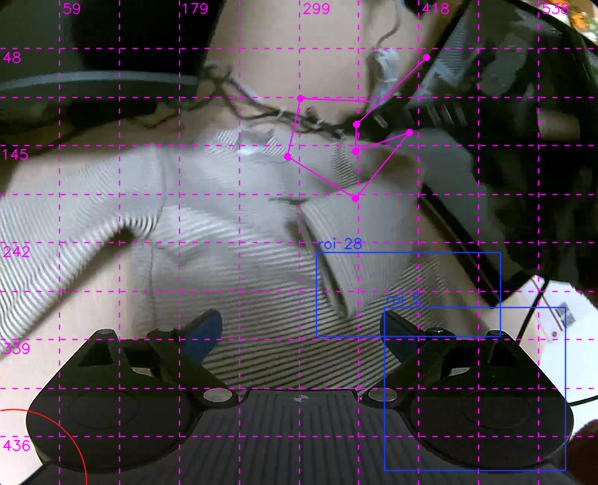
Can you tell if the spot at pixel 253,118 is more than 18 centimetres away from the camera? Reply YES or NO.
YES
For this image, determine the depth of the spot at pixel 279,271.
about 19.9 centimetres
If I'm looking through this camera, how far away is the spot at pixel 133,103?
about 24.6 centimetres
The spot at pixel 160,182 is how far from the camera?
about 21.6 centimetres
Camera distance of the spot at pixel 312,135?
about 42.6 centimetres
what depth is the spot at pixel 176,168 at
about 23.7 centimetres
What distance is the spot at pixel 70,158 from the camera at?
about 18.4 centimetres
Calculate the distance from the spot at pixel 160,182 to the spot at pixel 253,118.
about 19.7 centimetres
